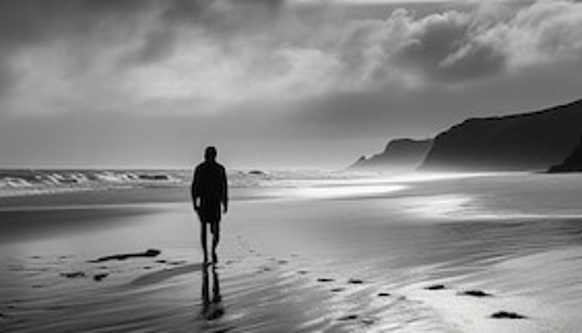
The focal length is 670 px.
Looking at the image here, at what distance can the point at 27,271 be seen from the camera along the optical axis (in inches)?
454

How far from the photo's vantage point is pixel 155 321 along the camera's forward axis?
745cm

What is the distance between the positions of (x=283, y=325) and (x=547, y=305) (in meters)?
2.94

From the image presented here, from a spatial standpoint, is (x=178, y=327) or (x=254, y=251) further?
(x=254, y=251)

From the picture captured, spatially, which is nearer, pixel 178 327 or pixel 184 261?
pixel 178 327

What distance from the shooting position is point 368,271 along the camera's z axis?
34.7 feet

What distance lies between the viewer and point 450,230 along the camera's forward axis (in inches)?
644

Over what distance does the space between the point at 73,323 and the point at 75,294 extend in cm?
197

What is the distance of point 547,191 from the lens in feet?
109

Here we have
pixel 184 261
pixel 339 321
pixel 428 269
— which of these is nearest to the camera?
pixel 339 321

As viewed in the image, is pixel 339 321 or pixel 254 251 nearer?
pixel 339 321

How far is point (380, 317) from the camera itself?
7212 mm

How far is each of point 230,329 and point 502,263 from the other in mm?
5545

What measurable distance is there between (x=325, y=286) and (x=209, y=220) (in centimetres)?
474

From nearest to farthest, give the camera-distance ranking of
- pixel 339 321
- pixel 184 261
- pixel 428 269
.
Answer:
pixel 339 321 < pixel 428 269 < pixel 184 261

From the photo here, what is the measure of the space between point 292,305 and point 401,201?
2202 cm

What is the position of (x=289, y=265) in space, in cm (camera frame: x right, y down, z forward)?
(-3, 175, 1170)

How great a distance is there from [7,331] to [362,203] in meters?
23.2

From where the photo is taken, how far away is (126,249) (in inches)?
589

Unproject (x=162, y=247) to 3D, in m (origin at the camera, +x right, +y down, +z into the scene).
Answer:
(-3.04, 1.90, 15.50)

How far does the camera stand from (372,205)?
27.6 m

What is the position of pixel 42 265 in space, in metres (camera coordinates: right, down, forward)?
(-4.69, 1.87, 12.30)

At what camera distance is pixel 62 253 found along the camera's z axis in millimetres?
14272
